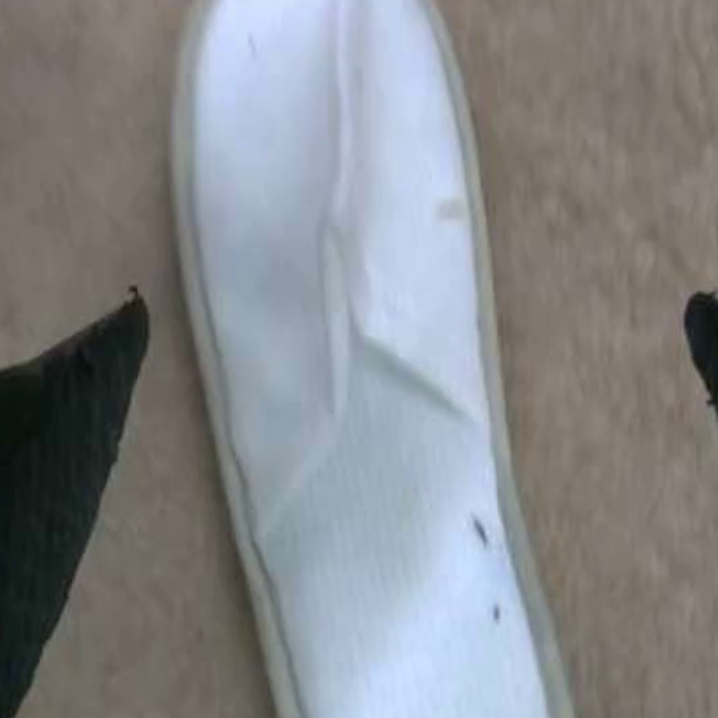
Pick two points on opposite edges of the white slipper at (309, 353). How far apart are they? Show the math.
Actual size ~ 9.8 cm
Endpoints: (203, 372), (495, 321)
Size in the image = sqrt((495 - 203)**2 + (372 - 321)**2) = 296 px
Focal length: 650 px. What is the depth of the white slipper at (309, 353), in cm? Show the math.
Distance = focal length * actual size / size in the image = 650 * 9.8 / 296 = 21.5 cm
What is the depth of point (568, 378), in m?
0.220
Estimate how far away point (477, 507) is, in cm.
19.6
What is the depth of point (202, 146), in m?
0.226
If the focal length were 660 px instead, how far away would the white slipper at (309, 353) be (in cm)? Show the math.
Distance = focal length * actual size / size in the image = 660 * 9.8 / 296 = 21.9 cm
